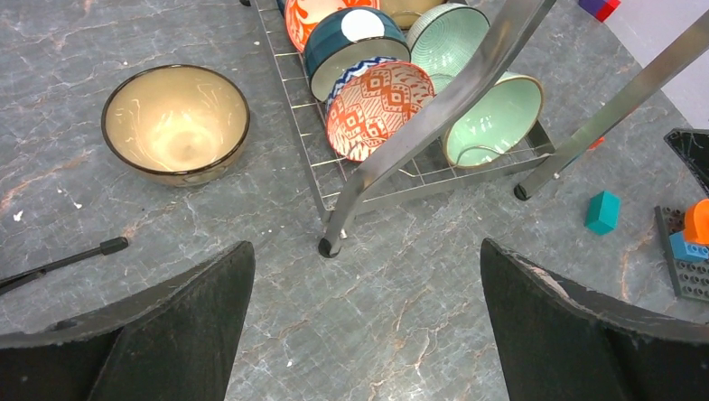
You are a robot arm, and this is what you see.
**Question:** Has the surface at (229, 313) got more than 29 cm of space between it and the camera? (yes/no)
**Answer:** No.

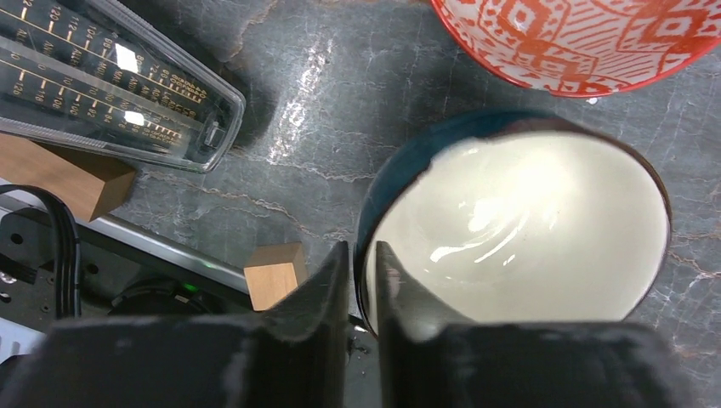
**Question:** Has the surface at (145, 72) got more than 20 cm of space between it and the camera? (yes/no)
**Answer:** No.

